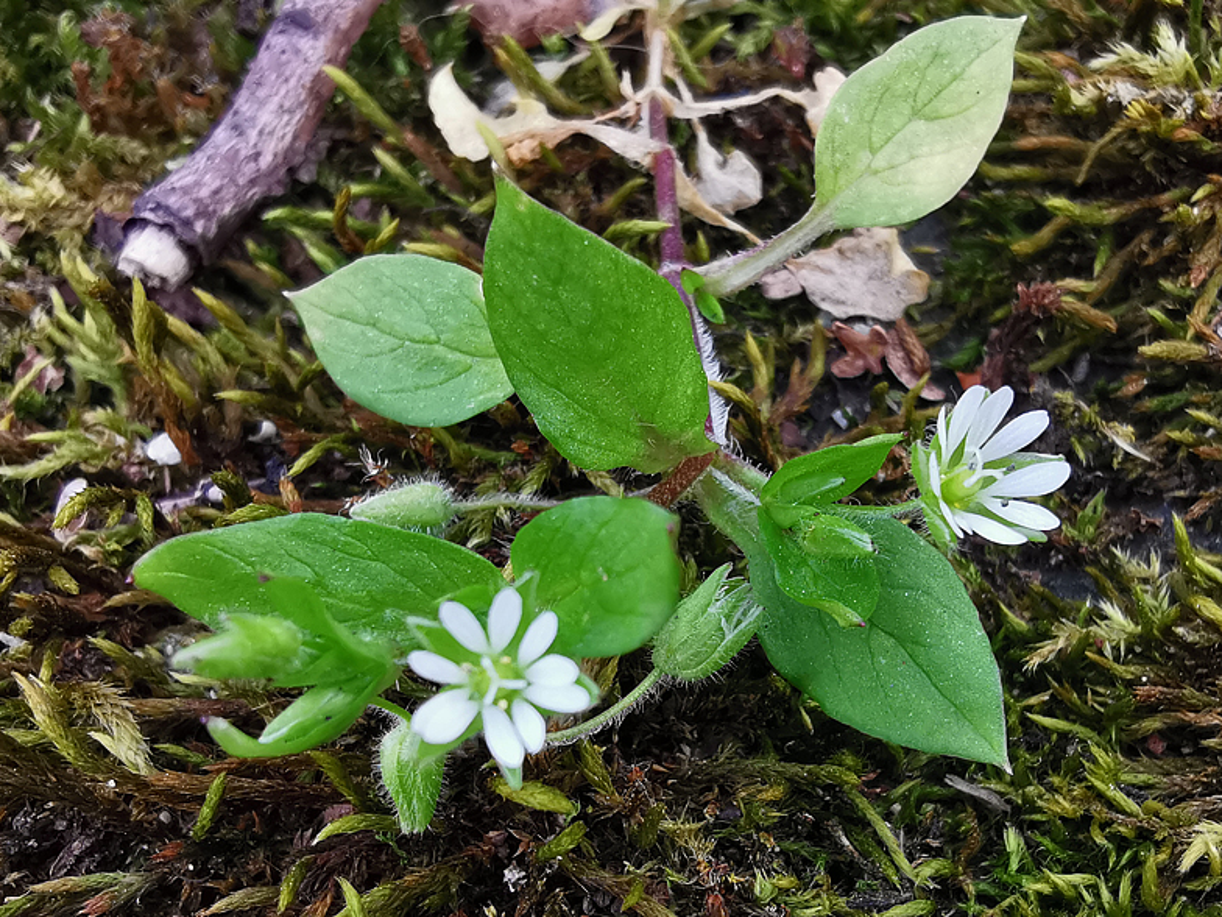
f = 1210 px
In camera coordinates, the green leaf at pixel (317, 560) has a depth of 4.9cm.
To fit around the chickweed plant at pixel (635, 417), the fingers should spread 3.7cm.
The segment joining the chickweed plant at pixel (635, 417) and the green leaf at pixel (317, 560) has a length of 1.5cm.
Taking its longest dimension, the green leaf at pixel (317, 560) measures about 1.5cm.
